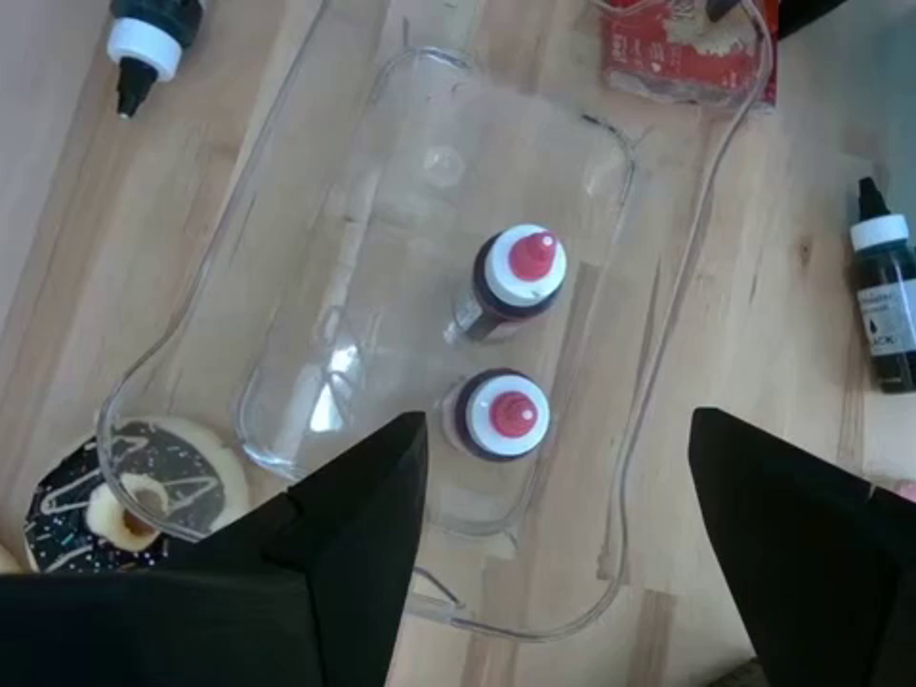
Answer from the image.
Does the left side of the frame lie nearer to the donut at (182, 474) than the right side does?
Yes
To guide a person at the camera from the black bottle at (911, 355) to the donut at (182, 474), do I say go left or right?
Left
Which way should the black bottle at (911, 355) slide to get closer to the centre of the photo, left or right?
Left
